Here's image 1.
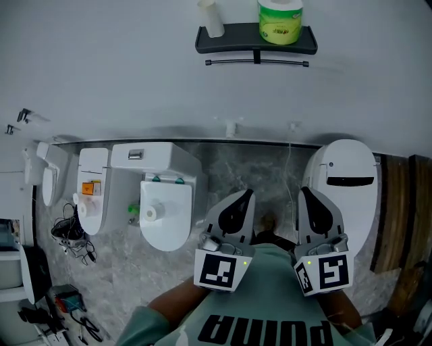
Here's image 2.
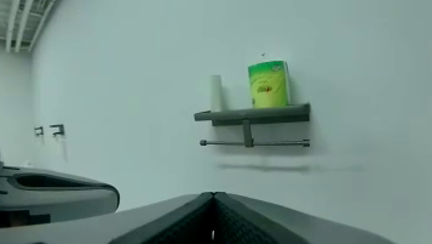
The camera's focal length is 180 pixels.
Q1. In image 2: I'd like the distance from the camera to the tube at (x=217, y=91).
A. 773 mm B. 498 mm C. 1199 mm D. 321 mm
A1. B

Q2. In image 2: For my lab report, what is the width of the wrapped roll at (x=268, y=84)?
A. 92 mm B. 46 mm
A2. A

